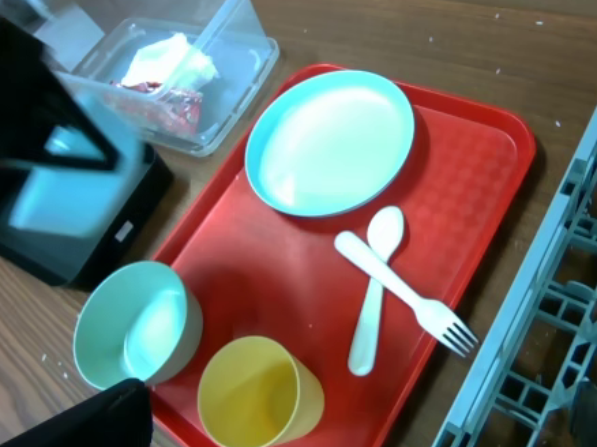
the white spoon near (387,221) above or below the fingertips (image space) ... above
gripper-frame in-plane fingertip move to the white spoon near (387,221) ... right 23 millimetres, down 85 millimetres
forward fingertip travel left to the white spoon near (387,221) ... 312 millimetres
